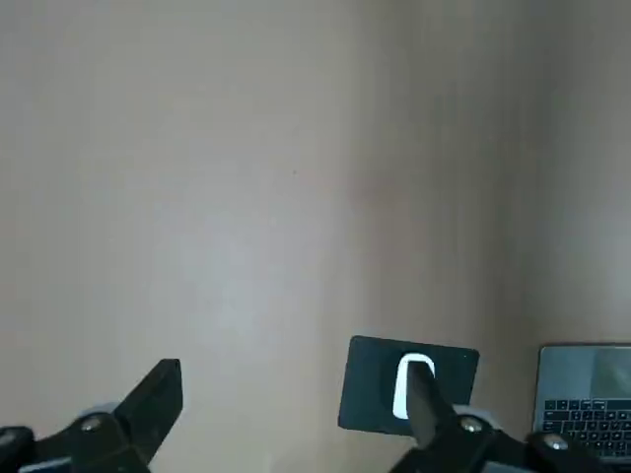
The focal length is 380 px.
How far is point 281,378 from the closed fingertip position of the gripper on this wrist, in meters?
0.488

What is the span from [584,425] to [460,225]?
0.398m

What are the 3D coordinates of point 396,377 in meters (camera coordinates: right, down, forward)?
(0.127, 0.218, 0.610)

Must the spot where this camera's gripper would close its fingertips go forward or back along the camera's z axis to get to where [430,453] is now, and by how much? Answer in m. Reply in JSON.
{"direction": "back", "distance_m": 0.077}

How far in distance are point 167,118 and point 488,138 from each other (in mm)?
466

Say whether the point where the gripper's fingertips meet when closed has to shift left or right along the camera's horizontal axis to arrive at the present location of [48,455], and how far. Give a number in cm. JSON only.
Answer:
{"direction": "left", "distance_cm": 5.7}

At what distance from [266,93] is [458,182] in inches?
12.12

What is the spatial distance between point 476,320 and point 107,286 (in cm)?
57.5

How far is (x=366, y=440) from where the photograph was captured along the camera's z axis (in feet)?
2.065

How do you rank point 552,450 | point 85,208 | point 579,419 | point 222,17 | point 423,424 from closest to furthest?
point 552,450 < point 423,424 < point 222,17 < point 85,208 < point 579,419

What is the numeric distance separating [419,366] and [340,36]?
51.9 cm

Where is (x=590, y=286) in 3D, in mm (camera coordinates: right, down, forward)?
(424, 69, 589)

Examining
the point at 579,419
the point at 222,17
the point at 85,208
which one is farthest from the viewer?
the point at 579,419

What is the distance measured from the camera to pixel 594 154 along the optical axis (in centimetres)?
55.8

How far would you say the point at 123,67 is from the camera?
53.6cm

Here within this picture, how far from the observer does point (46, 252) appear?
0.577 m

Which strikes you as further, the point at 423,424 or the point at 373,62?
the point at 373,62

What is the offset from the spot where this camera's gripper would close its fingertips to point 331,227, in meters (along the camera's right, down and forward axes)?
(0.030, -0.073, 0.417)

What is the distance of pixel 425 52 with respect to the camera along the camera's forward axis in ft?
1.753

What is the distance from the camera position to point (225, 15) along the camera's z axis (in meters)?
0.526

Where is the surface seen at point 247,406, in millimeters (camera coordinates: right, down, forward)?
(-112, 268, 619)

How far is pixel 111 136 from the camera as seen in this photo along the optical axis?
550 millimetres

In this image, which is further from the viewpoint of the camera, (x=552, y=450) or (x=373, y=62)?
(x=373, y=62)

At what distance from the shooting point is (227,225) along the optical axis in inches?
22.51

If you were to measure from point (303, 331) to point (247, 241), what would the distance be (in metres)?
0.164

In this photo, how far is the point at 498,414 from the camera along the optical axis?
0.623m

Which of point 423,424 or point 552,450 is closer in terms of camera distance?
point 552,450
